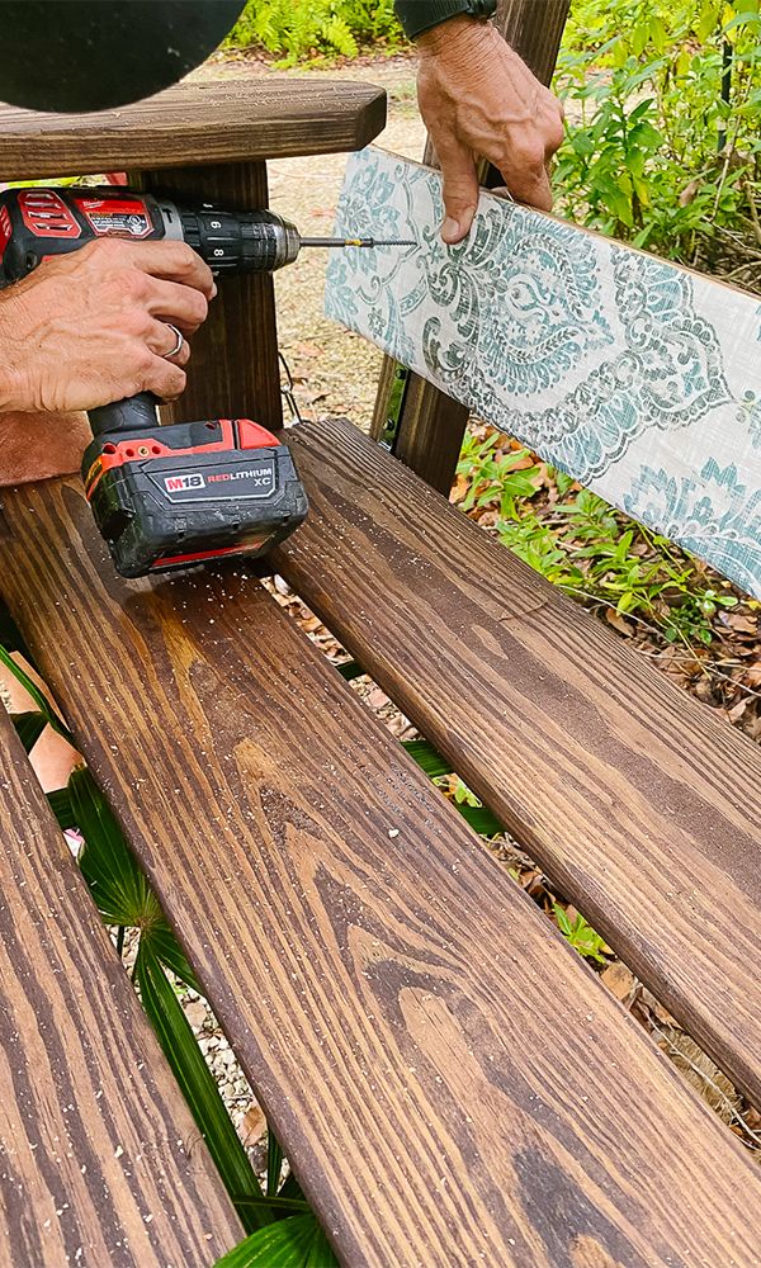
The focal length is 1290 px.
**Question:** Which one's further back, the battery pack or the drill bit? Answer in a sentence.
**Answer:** Comparing the drill bit and the battery pack, the more distant object is the drill bit.

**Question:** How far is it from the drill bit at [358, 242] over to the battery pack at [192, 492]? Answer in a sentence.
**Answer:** Going straight from the drill bit at [358, 242] to the battery pack at [192, 492] covers 26.2 cm.

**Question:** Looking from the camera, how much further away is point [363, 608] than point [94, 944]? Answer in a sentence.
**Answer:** With point [94, 944] set to zero depth, point [363, 608] sits at 16.2 cm.

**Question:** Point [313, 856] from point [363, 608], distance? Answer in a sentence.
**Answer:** In the real scene, point [313, 856] and point [363, 608] are separated by 17.3 cm, point to point.

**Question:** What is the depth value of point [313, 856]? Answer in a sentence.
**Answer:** The camera depth at point [313, 856] is 57.8 cm.

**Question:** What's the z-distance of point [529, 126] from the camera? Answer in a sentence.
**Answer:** The range from the camera to point [529, 126] is 73.9 cm.

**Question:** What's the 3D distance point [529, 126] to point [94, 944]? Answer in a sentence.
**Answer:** The 3D distance between point [529, 126] and point [94, 944] comes to 50.9 cm.

